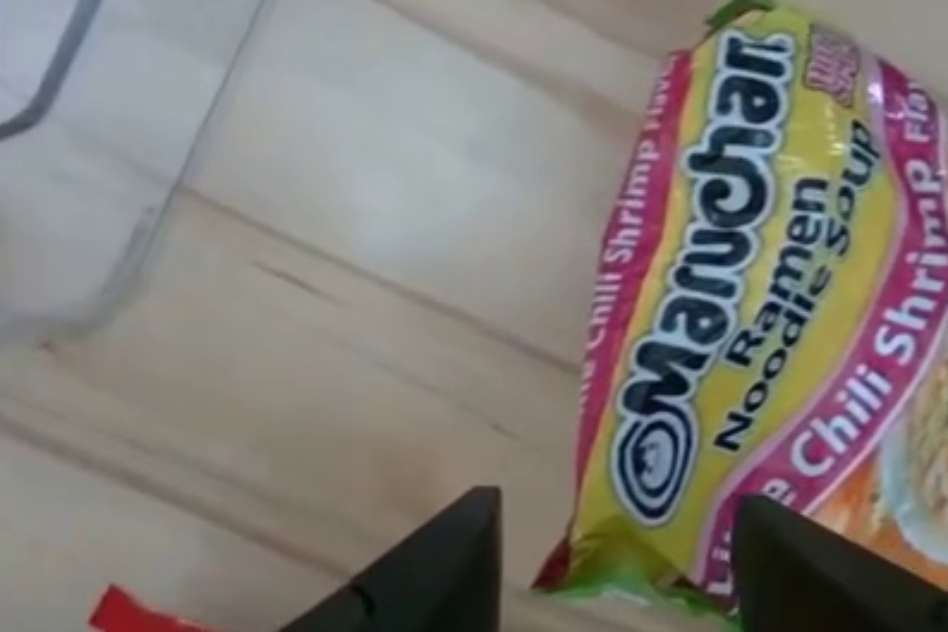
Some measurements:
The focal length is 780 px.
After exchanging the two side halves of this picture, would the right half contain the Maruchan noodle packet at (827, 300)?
No.

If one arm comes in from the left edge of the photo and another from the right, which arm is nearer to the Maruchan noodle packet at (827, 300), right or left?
Right.

